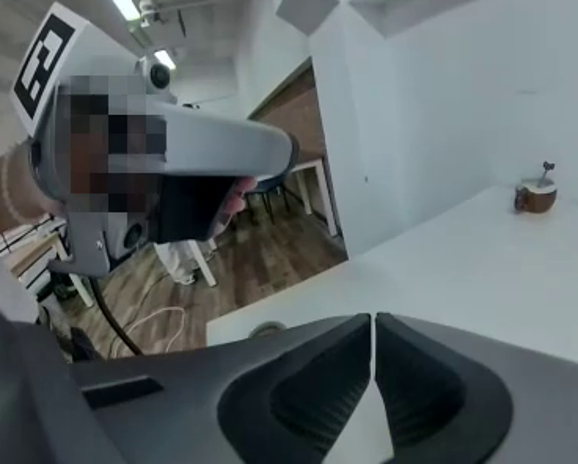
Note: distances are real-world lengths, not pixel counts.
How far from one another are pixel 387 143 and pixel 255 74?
10.206ft

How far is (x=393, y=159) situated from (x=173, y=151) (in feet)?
3.47

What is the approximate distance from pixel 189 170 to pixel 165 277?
2818mm

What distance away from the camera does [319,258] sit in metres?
2.08

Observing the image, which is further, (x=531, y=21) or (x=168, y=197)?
(x=531, y=21)

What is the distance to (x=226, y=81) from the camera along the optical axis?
5.44 meters

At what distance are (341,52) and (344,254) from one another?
1.57 m

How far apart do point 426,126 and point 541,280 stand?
2.410ft

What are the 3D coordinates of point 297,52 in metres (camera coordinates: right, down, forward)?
(-0.023, -1.287, 1.473)

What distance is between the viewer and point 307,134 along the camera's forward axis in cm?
228.4

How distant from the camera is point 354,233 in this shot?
1361 mm

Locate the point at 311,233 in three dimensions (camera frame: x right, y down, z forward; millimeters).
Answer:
(237, 19, 2559)

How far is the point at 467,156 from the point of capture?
0.61m

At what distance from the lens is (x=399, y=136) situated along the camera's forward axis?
916 millimetres

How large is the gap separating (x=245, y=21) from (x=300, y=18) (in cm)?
299.4

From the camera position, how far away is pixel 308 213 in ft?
10.15

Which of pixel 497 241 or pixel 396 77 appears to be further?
pixel 396 77

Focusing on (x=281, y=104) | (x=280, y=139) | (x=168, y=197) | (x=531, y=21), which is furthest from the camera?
(x=281, y=104)

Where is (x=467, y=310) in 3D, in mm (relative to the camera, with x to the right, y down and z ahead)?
(237, 122, 264)

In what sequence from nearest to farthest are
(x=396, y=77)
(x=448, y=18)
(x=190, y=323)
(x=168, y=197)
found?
1. (x=168, y=197)
2. (x=448, y=18)
3. (x=396, y=77)
4. (x=190, y=323)

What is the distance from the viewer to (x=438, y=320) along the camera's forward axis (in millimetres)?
275

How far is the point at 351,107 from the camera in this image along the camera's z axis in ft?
2.98

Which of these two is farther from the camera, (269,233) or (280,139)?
(269,233)
